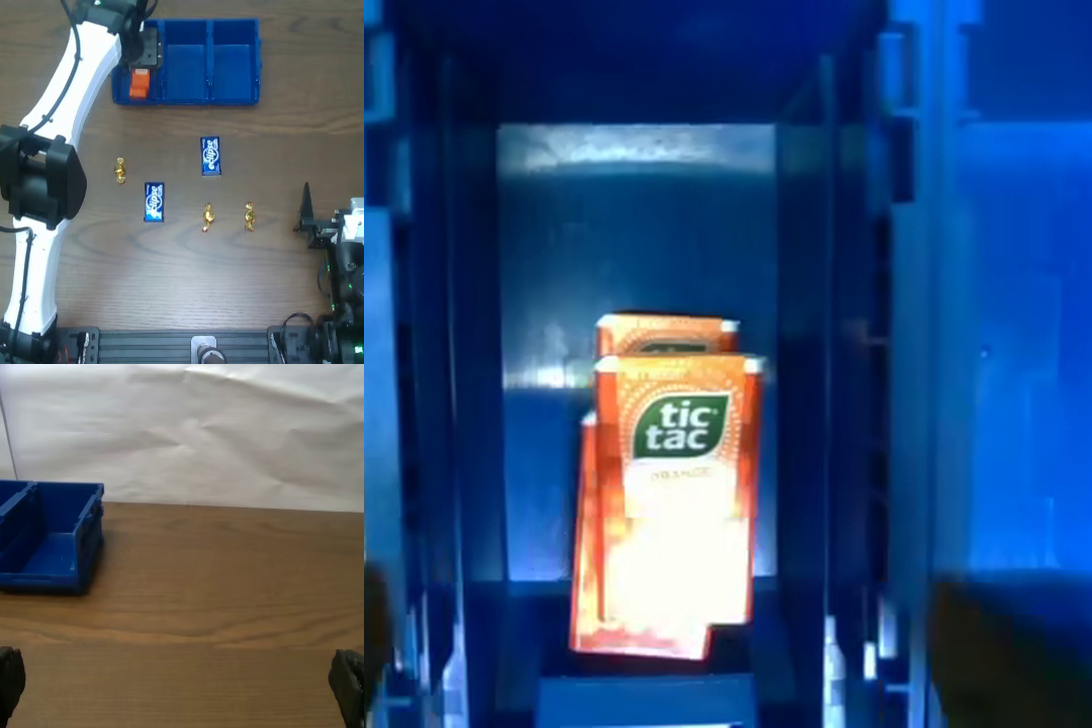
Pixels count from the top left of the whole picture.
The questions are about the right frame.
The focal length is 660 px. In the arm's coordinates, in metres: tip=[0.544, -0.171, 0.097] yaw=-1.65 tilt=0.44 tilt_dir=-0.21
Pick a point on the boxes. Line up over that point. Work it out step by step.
Boxes: pixel (658, 620)
Spot straight below the gripper: (633, 511)
Offset right in the picture ~ 0.007 m
Offset up in the picture ~ -0.028 m
Picture right, in the arm's axes = (cos(yaw), sin(yaw)) = (cos(-1.65), sin(-1.65)) = (-0.079, -0.997)
Picture up, in the arm's axes = (-sin(yaw), cos(yaw)) = (0.997, -0.079)
Move = offset right * picture right + offset up * picture up = 0.007 * (-0.079, -0.997) + (-0.028) * (0.997, -0.079) = (-0.028, -0.005) m
Goal = tip + move = (0.544, -0.171) + (-0.028, -0.005) = (0.516, -0.176) m
Distance to move = sqrt((-0.028)**2 + (-0.005)**2) = 0.028 m
Lined up to begin with (within 0.02 m)? 0.028 >= 0.02, so no
